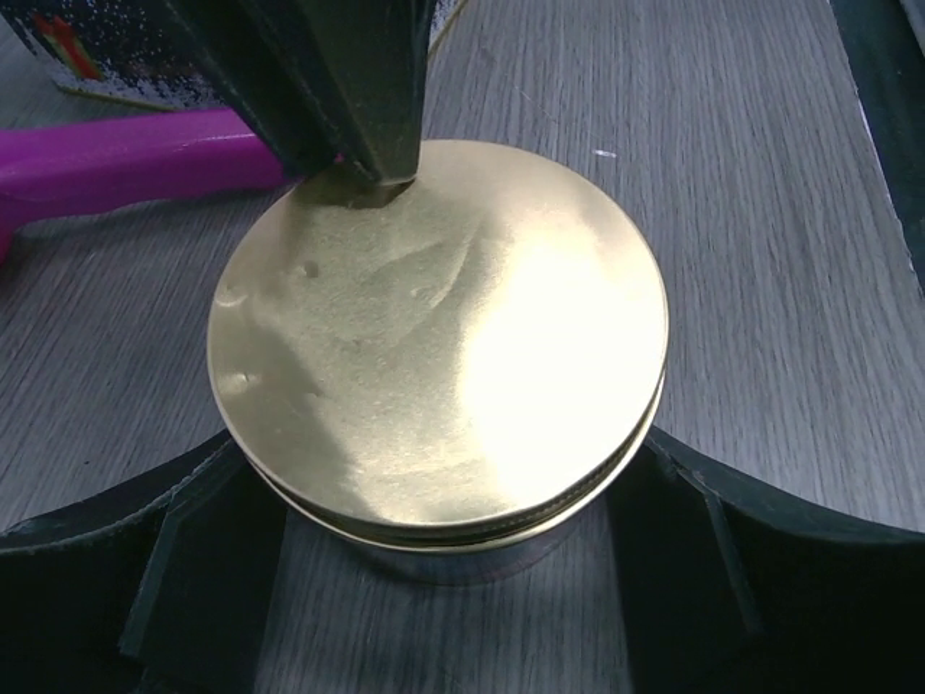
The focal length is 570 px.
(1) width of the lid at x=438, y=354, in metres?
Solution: 0.077 metres
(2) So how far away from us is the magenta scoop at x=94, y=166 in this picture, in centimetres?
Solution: 17.8 centimetres
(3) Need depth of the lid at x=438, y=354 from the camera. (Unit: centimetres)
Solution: 9.2 centimetres
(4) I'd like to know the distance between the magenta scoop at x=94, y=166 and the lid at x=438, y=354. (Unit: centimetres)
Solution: 15.3 centimetres
